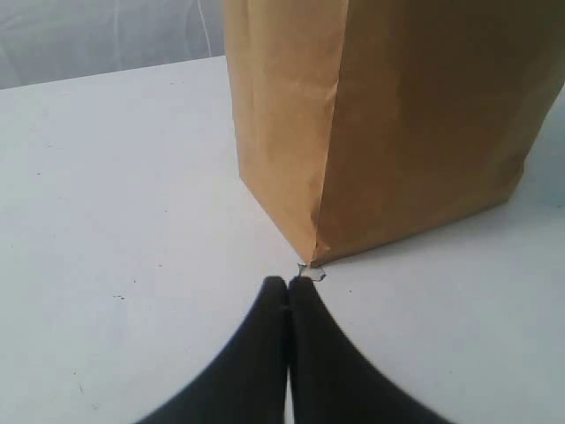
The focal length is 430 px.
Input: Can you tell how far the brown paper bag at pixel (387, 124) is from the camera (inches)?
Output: 10 inches
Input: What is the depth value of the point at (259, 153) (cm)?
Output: 33 centimeters
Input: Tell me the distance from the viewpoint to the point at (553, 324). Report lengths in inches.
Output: 11 inches
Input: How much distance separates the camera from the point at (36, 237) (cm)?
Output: 36 centimeters
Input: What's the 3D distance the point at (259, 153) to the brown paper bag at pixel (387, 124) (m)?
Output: 0.11 meters
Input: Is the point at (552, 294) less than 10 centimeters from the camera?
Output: Nope
